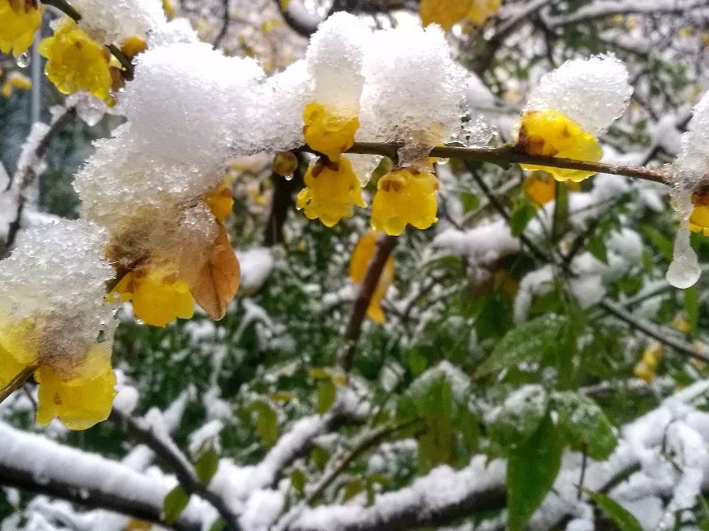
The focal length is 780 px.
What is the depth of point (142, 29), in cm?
24.6
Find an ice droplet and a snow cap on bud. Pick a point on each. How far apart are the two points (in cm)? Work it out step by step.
Ice droplet: at (683, 251), depth ≈ 21.8 cm
Snow cap on bud: at (411, 88), depth ≈ 20.9 cm
Gap in the image plane ≈ 8.7 cm
Depth gap = 21.8 - 20.9 = 0.9 cm
Distance = sqrt(gap in the image plane^2 + depth gap^2) = sqrt(8.7^2 + 0.9^2) = 8.7 cm
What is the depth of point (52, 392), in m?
0.176
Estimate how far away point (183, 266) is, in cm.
19.9
